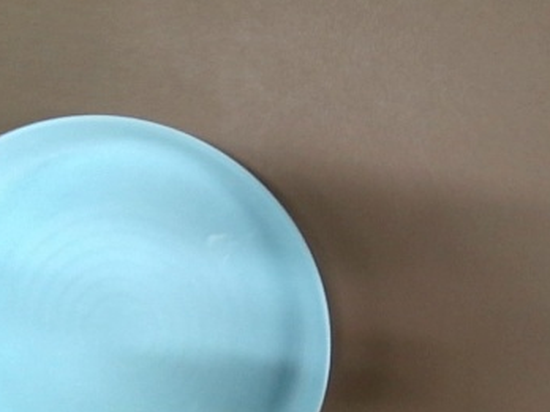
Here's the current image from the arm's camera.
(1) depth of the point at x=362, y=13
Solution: about 25 centimeters
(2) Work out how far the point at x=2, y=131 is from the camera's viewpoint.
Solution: about 27 centimeters
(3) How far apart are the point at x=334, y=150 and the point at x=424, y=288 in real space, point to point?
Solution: about 7 centimeters
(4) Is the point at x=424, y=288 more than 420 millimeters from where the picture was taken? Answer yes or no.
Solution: no
